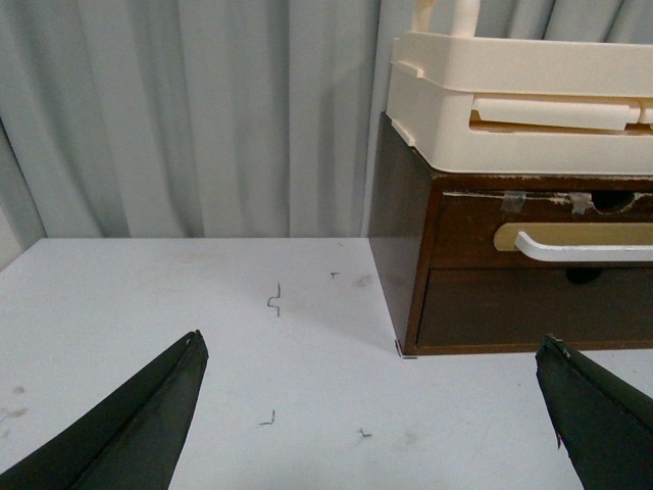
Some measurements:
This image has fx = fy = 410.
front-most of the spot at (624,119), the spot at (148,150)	spot at (624,119)
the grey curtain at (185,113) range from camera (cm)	57.7
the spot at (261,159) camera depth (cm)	61.5
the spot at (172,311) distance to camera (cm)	52.0
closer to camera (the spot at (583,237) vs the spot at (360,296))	spot at (583,237)
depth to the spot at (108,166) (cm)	61.4
